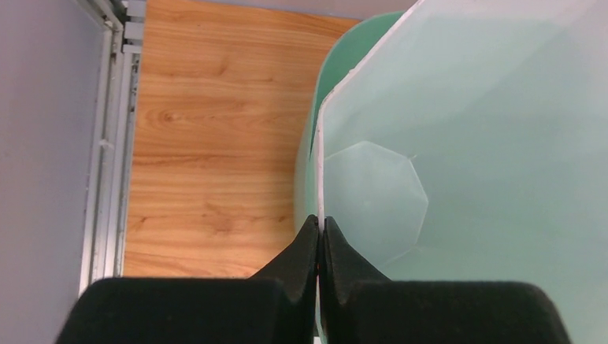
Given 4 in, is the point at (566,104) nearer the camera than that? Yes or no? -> no
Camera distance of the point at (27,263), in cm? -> Estimated at 33.4 cm.
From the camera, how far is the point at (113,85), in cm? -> 44.5 cm or so.
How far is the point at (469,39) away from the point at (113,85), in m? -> My estimate is 0.427 m.
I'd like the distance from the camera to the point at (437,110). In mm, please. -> Somewhere near 235 mm.
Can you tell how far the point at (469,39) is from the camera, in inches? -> About 7.2 in.
